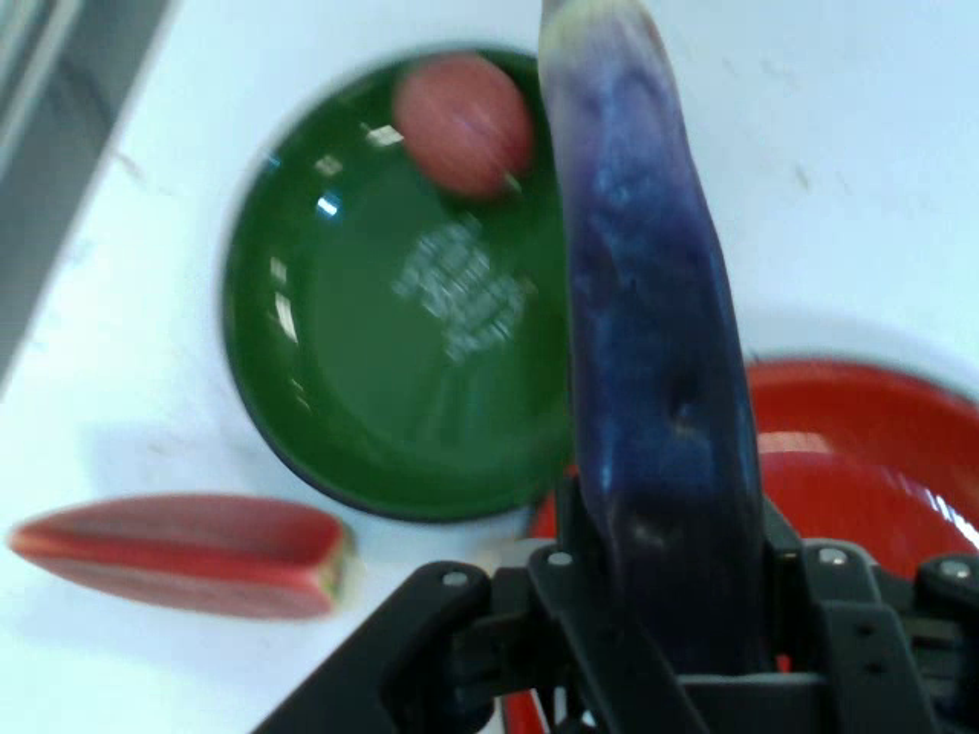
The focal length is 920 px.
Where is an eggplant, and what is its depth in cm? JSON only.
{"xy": [653, 352], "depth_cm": 15.2}
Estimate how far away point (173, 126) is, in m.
0.514
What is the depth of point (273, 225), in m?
0.461
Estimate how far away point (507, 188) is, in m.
0.430
